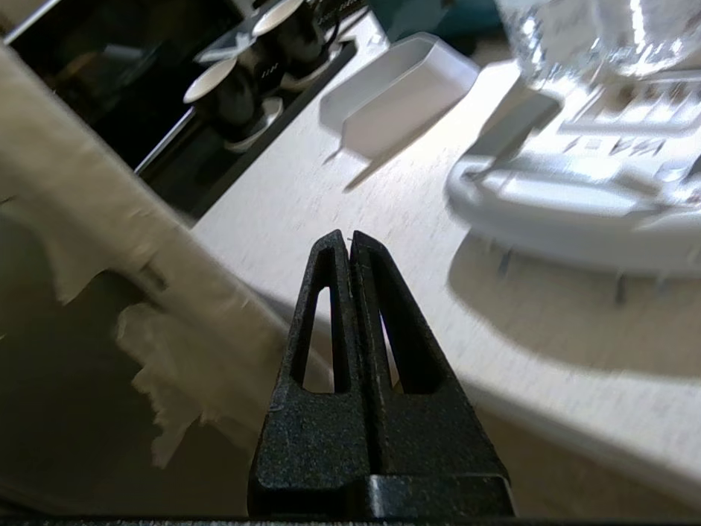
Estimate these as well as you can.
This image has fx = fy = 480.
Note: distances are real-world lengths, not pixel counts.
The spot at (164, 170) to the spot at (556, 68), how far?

It's about 23.5 in.

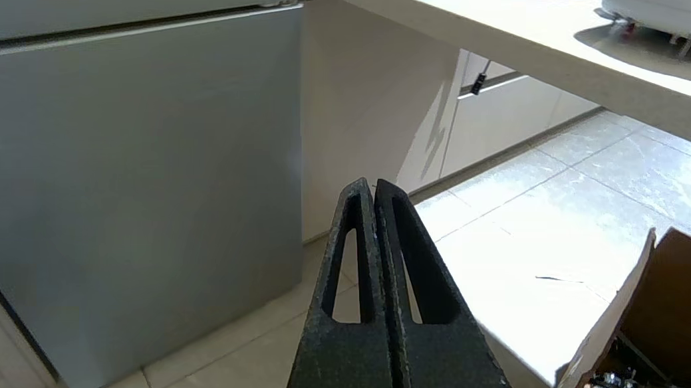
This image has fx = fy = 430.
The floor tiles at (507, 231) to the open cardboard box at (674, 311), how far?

It's about 19.7 in.

